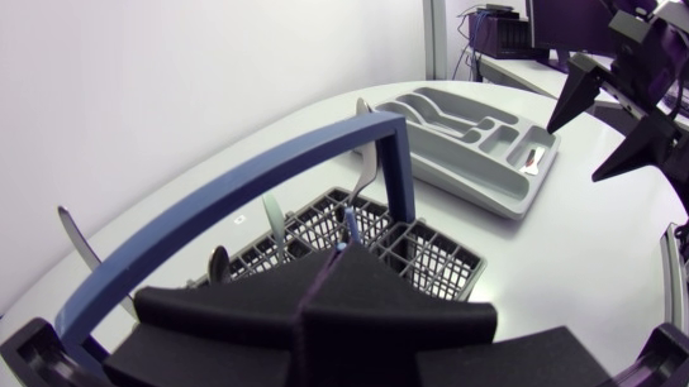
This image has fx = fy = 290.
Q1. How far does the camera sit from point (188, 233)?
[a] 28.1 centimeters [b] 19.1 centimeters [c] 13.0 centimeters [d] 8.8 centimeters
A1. [d] 8.8 centimeters

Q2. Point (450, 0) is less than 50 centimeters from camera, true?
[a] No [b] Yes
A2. [a] No

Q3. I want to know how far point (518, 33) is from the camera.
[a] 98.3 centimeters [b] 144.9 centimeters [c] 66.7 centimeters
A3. [a] 98.3 centimeters

